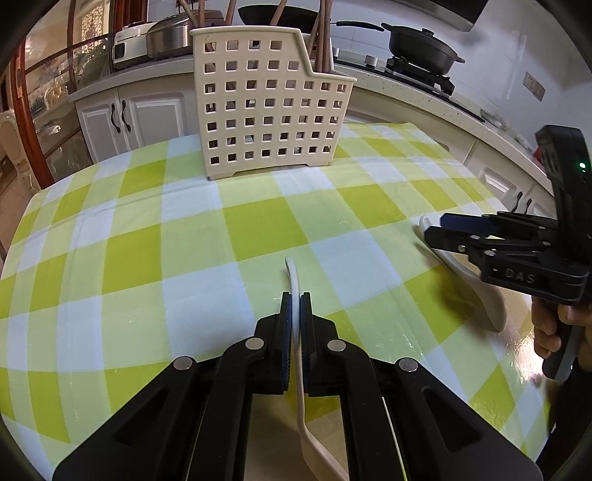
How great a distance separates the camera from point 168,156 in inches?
9.18

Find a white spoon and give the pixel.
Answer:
[295, 296]

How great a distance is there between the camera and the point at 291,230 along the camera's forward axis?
0.18 meters

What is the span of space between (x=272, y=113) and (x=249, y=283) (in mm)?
144

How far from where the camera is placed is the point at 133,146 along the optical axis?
644 mm

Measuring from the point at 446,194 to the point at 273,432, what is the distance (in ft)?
1.06

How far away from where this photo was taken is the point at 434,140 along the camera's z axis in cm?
44.9

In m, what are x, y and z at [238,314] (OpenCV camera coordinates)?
(-0.037, 0.043, 0.133)

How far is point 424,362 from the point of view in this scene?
0.404ft

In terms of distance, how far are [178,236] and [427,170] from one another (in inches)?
13.26

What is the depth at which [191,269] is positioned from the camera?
147 mm

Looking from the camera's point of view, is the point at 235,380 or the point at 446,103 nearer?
the point at 235,380

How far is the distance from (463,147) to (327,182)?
0.48 meters

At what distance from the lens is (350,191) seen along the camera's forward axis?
224 mm

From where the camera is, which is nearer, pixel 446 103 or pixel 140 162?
pixel 140 162

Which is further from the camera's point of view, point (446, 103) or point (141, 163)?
point (446, 103)

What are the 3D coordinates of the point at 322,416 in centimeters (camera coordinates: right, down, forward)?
(1.3, 9.5, 9.9)

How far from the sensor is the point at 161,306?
12.6 centimetres

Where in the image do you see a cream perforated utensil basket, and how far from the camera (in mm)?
(268,107), 170 mm
